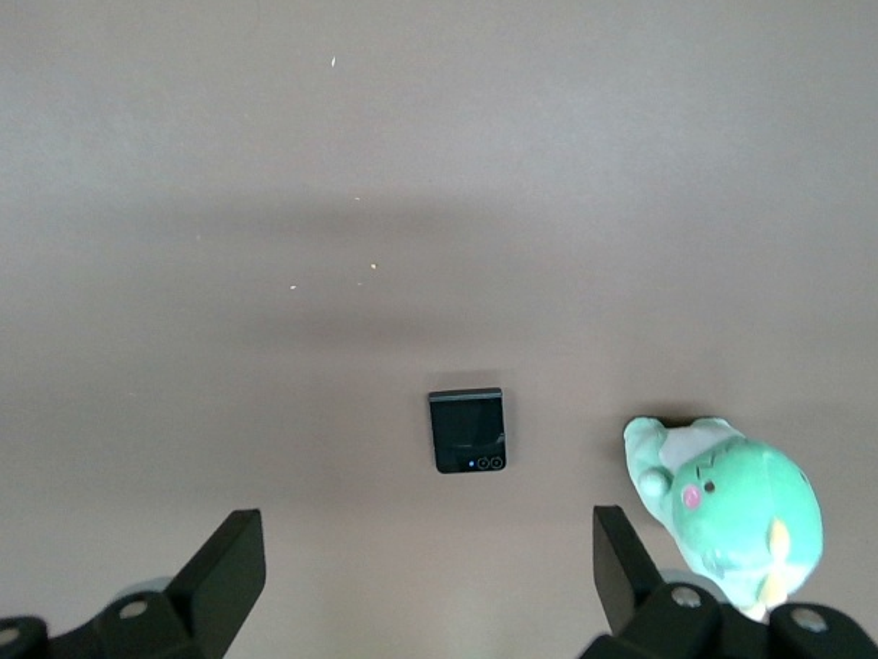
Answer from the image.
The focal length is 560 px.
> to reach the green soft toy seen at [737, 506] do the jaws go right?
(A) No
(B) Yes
(B) Yes
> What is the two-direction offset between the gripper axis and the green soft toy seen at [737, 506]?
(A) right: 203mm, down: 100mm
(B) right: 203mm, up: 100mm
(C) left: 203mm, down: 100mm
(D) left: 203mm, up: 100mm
(A) right: 203mm, down: 100mm
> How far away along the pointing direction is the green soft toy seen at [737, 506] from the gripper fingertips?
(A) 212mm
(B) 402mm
(A) 212mm
